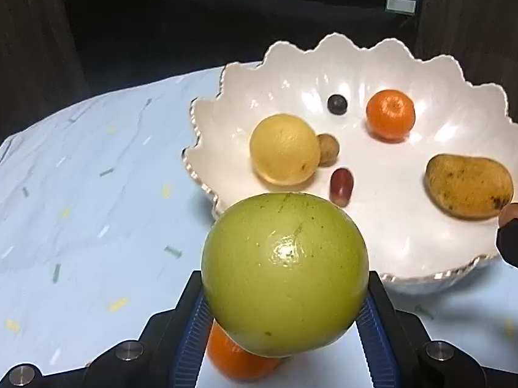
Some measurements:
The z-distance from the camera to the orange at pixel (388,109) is 33.0 cm.
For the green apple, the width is 4.4 cm.
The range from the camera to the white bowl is 26.4 cm.
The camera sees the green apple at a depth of 8.6 cm.
